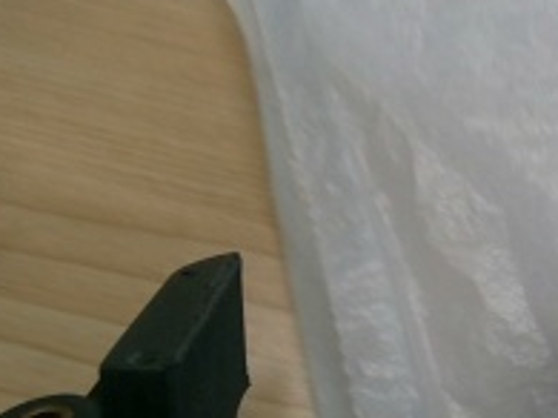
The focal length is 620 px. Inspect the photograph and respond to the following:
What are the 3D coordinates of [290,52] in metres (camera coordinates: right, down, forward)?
(0.004, -0.039, 0.162)

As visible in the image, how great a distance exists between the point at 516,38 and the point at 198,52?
0.080 m

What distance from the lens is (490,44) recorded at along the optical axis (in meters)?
0.153

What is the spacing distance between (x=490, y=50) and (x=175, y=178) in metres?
0.082

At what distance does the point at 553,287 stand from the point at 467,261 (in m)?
0.017

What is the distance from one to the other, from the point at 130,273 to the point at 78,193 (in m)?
0.026

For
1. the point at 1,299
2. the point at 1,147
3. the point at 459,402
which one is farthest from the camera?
the point at 1,147

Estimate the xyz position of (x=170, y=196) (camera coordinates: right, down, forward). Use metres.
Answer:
(-0.023, -0.003, 0.143)

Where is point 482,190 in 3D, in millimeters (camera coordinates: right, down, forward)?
(43, -4, 129)

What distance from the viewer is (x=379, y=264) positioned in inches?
4.86

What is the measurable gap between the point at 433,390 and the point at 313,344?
0.024 m

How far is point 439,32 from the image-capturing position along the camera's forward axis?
158 mm

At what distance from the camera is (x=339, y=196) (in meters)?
0.135

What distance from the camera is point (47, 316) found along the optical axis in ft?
0.428

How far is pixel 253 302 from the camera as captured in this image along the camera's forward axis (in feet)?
0.409

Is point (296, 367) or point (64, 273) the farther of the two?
point (64, 273)

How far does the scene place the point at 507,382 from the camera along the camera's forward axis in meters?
0.105

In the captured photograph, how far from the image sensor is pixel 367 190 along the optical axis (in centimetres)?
13.4

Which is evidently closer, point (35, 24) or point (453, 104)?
point (453, 104)

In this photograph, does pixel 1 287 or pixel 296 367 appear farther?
pixel 1 287

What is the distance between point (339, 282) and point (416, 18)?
7.8cm

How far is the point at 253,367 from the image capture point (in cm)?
11.7

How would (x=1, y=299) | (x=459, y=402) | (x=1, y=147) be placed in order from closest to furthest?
(x=459, y=402), (x=1, y=299), (x=1, y=147)
